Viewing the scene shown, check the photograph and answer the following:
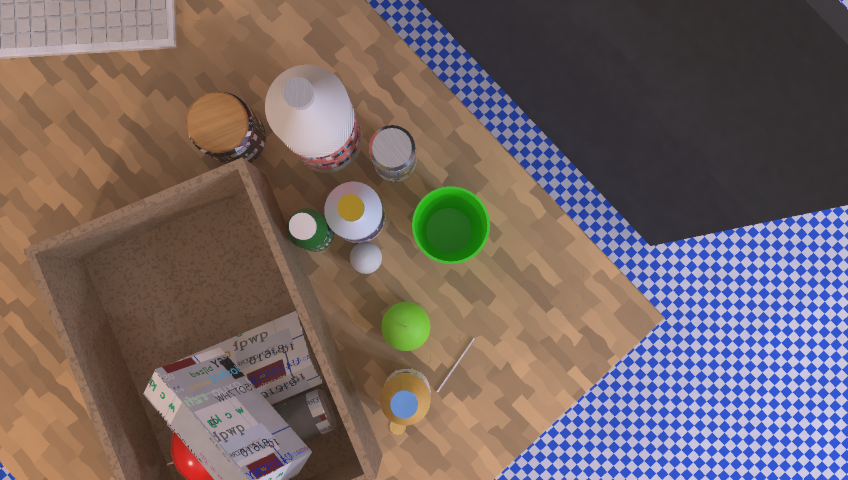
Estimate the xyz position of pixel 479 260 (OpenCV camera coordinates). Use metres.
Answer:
(0.070, 0.026, 1.338)

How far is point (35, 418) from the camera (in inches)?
52.35

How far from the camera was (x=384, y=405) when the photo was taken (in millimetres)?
1201

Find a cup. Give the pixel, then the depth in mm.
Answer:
[450,225], 1336 mm

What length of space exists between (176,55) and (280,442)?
0.51m

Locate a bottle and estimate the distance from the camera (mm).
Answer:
[314,118], 1073 mm

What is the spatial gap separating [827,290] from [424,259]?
44.37 inches

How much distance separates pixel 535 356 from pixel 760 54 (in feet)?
1.58

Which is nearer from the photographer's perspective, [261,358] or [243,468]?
[243,468]

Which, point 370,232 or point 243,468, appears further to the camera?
point 370,232

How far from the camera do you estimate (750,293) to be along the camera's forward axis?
6.975 feet

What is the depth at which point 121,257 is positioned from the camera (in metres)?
1.34

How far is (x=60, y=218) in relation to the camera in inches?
52.83

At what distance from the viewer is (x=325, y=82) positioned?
1087 mm

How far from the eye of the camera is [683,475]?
6.918 feet

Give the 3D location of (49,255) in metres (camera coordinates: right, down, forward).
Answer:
(-0.426, 0.018, 1.216)

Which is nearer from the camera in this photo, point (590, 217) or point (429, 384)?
point (429, 384)

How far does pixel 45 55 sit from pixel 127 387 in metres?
0.43

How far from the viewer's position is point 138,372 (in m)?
1.33
